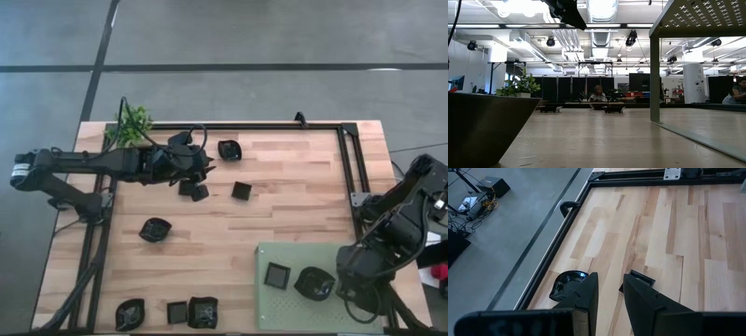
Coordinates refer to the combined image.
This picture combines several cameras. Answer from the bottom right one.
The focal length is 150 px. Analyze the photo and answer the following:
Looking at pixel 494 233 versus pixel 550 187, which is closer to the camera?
pixel 494 233

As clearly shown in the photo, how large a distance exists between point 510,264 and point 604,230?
5.355ft

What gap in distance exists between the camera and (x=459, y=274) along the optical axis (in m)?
1.861

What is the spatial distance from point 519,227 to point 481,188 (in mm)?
1376

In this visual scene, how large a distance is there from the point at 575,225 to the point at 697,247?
0.374 meters

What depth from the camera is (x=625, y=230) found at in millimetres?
463

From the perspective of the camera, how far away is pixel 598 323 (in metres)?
0.337

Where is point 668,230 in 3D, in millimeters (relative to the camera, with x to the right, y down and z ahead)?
(198, -63, 422)

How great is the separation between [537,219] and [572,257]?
6.092 ft

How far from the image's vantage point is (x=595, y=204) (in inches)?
22.22

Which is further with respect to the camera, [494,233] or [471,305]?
[494,233]

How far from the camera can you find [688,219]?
16.79 inches

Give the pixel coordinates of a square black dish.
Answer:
[640, 277]

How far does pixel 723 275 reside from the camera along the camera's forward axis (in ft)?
1.065

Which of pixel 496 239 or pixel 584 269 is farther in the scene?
pixel 496 239

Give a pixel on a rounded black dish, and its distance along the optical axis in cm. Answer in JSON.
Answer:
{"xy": [564, 284], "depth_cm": 39.1}

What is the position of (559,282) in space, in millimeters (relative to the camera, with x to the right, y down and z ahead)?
(-103, 78, 395)

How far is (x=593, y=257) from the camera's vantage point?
1.440 ft

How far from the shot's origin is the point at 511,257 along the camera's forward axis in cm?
178.4
